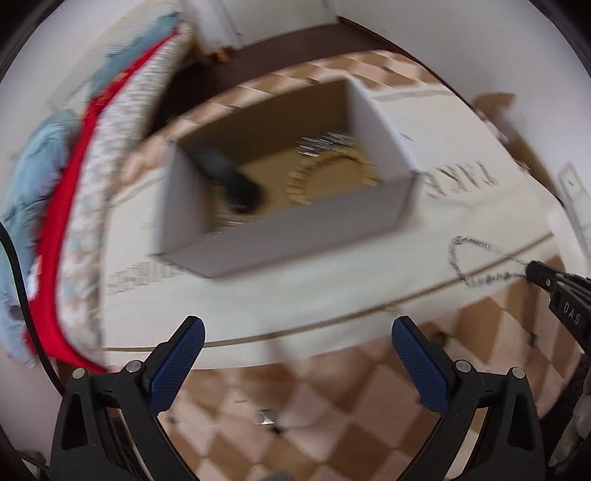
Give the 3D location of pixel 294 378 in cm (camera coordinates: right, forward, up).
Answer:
(-0.1, 15.3, -10.6)

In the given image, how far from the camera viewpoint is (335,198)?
11.8 cm

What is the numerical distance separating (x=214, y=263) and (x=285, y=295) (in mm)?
61

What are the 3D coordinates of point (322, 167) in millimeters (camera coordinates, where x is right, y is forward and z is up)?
(25, 210, 70)

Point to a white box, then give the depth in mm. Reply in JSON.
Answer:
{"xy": [295, 236], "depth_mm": 151}

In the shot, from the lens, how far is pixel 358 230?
0.539ft

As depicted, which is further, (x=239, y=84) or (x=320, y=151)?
(x=239, y=84)

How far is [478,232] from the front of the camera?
155mm

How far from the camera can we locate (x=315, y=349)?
15.8 centimetres

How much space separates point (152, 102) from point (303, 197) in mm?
738

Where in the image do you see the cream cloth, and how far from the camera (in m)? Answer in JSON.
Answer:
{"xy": [258, 307], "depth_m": 0.179}

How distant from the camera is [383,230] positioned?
0.173m

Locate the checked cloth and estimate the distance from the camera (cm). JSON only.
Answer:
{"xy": [332, 426], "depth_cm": 13.1}

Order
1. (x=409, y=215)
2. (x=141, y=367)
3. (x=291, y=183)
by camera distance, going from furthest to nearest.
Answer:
1. (x=291, y=183)
2. (x=409, y=215)
3. (x=141, y=367)

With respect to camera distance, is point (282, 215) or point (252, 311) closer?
point (282, 215)

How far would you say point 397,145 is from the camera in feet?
0.404

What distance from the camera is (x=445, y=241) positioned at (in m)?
0.161

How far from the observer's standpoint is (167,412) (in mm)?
159

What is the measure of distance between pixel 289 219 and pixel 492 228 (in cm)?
18.6

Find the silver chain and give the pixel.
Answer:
(478, 259)

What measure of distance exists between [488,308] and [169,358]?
218mm
